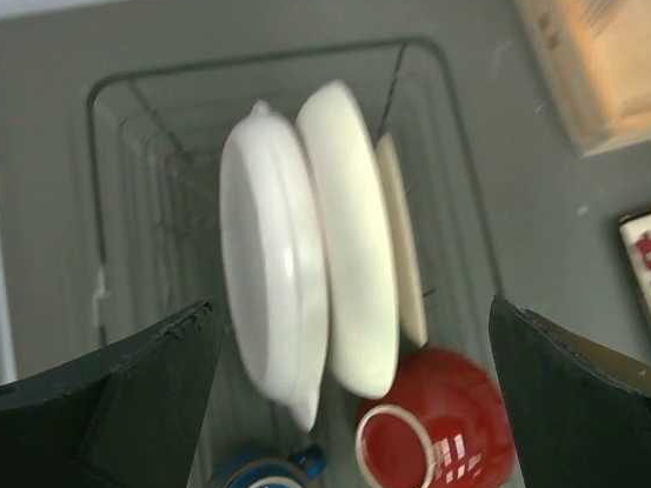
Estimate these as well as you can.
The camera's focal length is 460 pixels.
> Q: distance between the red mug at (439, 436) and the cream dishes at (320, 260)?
15.1 centimetres.
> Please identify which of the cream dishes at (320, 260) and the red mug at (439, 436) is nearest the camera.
The cream dishes.
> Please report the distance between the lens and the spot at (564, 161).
42.0 centimetres.
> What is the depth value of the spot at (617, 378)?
7.8 centimetres.
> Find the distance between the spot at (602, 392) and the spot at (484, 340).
33.3 centimetres.
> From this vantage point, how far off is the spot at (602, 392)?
7.6 centimetres.
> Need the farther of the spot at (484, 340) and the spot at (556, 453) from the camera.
The spot at (484, 340).
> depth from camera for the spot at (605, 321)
39.2 centimetres.
